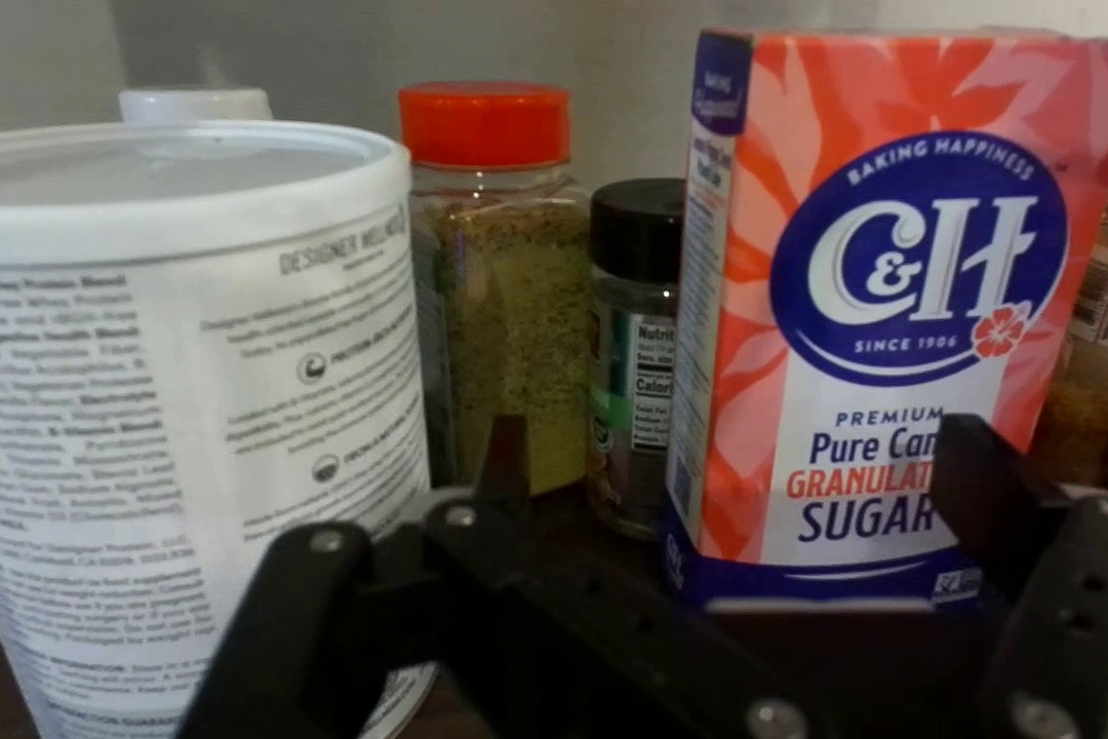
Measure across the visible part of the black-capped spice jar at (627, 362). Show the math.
Actual span ≈ 12.0 cm
Opposite edges: (616, 530), (639, 180)
Apparent span = √((639 − 616)² + (530 − 180)²) = 351 px
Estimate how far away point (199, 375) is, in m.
0.128
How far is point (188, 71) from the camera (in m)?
0.370
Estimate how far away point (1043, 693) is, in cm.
7.3
